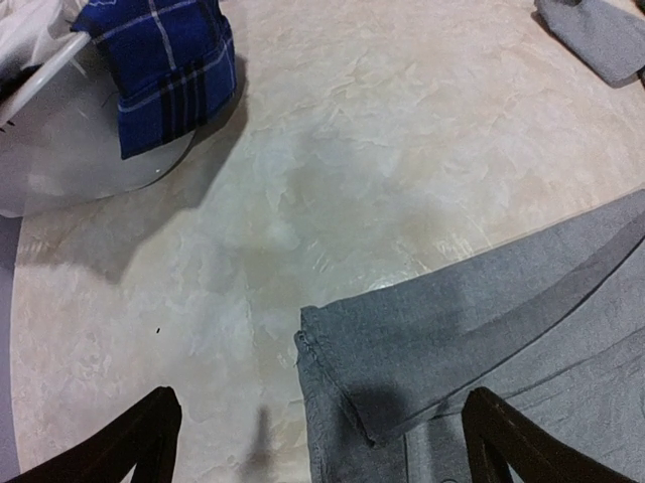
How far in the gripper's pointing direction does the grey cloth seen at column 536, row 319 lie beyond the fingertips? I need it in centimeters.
7.5
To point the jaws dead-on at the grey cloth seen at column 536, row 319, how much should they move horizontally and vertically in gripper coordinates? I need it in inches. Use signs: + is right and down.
+5.1, +1.2
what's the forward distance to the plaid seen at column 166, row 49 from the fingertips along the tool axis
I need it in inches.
5.0
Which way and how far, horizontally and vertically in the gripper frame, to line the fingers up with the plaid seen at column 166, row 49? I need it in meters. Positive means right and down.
-0.087, -0.115
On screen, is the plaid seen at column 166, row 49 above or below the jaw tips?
above
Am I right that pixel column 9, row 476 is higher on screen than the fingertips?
no
